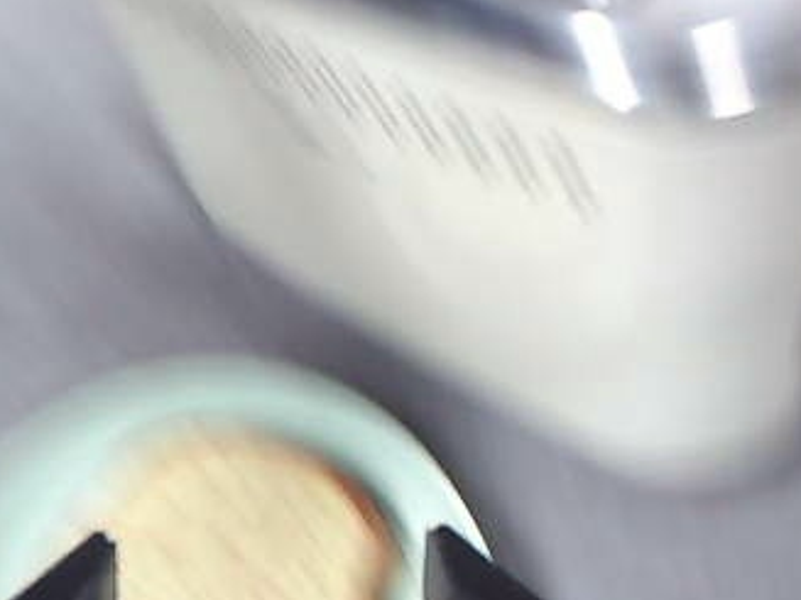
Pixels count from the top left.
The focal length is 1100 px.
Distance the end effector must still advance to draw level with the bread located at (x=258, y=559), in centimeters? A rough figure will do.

Roughly 19 centimeters.

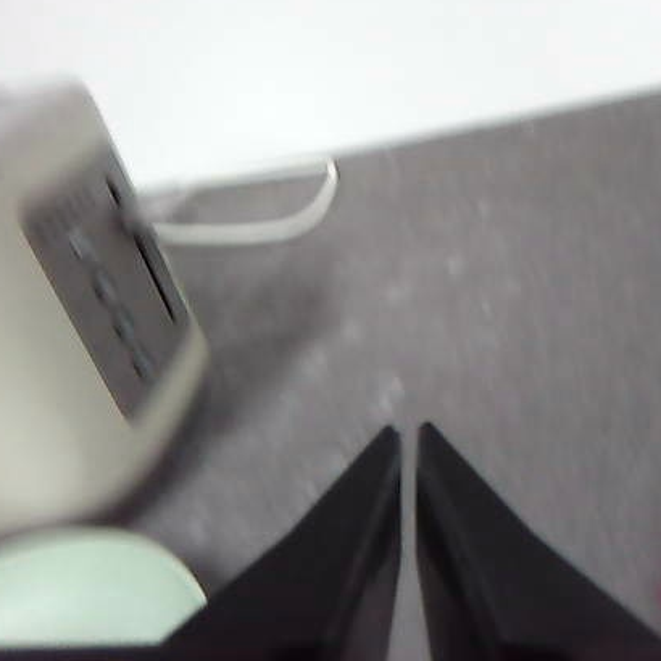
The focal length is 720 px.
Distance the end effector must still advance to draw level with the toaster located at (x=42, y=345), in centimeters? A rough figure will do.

Roughly 17 centimeters.

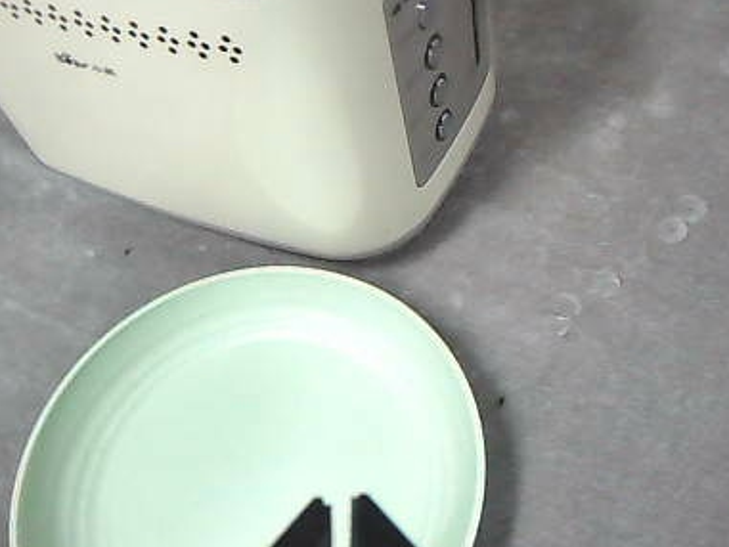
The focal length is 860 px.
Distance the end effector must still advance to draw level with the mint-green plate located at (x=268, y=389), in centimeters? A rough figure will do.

Roughly 25 centimeters.

